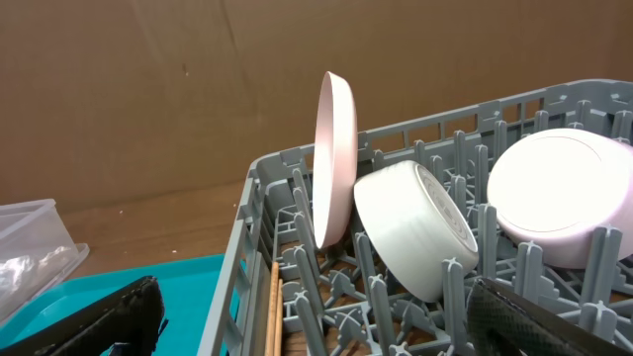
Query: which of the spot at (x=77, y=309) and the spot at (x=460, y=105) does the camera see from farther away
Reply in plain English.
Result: Looking at the spot at (x=77, y=309) and the spot at (x=460, y=105), the one further back is the spot at (x=460, y=105).
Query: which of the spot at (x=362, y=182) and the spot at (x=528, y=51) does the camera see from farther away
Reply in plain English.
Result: Looking at the spot at (x=362, y=182) and the spot at (x=528, y=51), the one further back is the spot at (x=528, y=51).
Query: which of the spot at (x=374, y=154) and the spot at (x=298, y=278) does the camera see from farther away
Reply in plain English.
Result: Looking at the spot at (x=374, y=154) and the spot at (x=298, y=278), the one further back is the spot at (x=374, y=154).
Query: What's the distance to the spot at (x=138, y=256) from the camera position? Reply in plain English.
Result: The camera sees the spot at (x=138, y=256) at a depth of 487 millimeters.
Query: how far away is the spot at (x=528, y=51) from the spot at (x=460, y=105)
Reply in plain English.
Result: The 3D distance between the spot at (x=460, y=105) and the spot at (x=528, y=51) comes to 129 millimeters.
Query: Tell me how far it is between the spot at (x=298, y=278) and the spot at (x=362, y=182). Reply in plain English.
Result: Going straight from the spot at (x=298, y=278) to the spot at (x=362, y=182) covers 162 millimeters.
